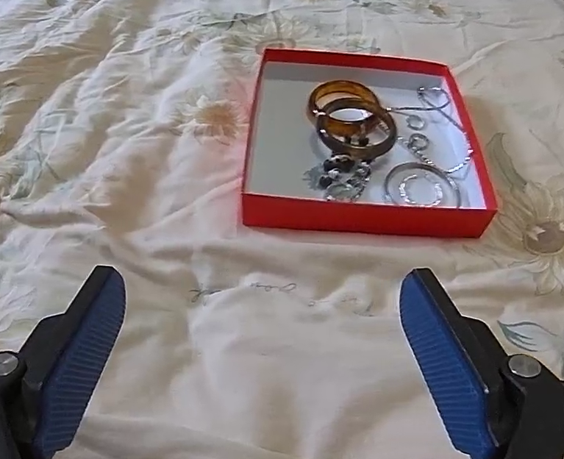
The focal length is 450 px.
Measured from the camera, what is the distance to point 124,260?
0.323 meters

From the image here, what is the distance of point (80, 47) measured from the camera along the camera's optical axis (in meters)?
0.503

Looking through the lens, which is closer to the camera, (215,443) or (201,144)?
(215,443)

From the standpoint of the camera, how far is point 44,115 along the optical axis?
0.438 metres

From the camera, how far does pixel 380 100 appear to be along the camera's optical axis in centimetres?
46.2

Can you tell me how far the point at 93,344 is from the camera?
0.094 metres

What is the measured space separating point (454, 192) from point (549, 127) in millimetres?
169

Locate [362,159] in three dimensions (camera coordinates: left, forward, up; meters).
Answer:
(-0.073, 0.398, 0.061)

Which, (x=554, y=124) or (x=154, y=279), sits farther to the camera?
(x=554, y=124)

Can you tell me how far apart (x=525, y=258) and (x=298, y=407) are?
8.74 inches

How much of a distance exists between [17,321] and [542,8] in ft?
2.978

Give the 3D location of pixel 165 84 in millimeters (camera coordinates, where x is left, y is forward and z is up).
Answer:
(132, 481, 160)

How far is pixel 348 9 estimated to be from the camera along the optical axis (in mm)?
603

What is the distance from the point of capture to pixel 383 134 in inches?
16.98

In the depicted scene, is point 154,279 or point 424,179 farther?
point 424,179

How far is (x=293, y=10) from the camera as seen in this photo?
58.8cm

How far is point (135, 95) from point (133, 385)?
323 millimetres

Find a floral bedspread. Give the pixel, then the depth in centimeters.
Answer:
(105, 65), 49.4 centimeters
